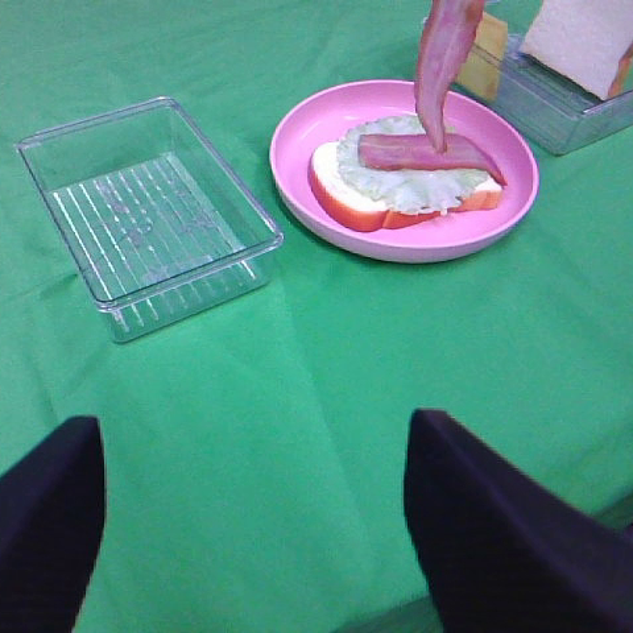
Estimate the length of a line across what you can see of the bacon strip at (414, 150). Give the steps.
Physical span: about 11.1 cm
Edge pixels: (357, 144), (493, 160)
Span in the image = sqrt((493 - 357)^2 + (160 - 144)^2) = 137 px
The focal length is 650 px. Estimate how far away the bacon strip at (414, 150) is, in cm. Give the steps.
Depth = focal length * physical span / span in the image = 650 * 11.1 / 137 = 52.7 cm
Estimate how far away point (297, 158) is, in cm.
55.2
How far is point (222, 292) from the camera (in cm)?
45.7
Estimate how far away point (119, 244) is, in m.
0.50
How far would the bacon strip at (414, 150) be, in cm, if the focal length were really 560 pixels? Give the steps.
Depth = focal length * physical span / span in the image = 560 * 11.1 / 137 = 45.4 cm
